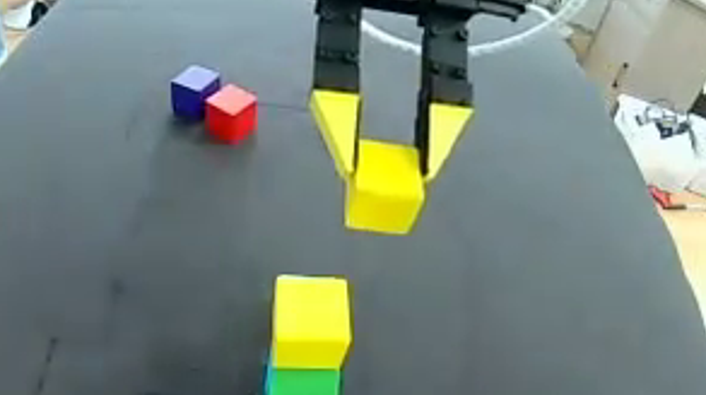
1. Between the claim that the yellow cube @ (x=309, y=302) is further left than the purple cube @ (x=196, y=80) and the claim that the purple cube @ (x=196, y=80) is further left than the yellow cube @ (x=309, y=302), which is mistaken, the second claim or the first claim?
the first claim
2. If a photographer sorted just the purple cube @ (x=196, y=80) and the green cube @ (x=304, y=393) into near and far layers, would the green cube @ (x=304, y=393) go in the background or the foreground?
the foreground
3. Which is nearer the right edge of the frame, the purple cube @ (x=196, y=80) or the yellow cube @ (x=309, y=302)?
the yellow cube
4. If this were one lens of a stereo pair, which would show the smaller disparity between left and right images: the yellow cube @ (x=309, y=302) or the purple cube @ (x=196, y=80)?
the purple cube
